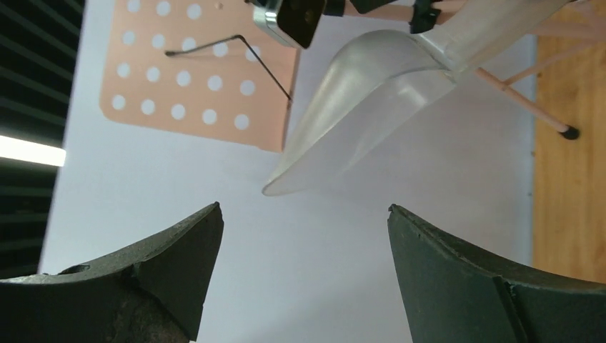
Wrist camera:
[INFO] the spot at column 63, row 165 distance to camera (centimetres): 64.2
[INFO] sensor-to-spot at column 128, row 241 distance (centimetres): 62.4
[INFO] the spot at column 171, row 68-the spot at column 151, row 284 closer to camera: spot at column 151, row 284
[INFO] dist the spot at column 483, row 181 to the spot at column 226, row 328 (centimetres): 58.4
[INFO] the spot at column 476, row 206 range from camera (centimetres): 60.4
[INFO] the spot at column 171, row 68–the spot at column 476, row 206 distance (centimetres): 58.3
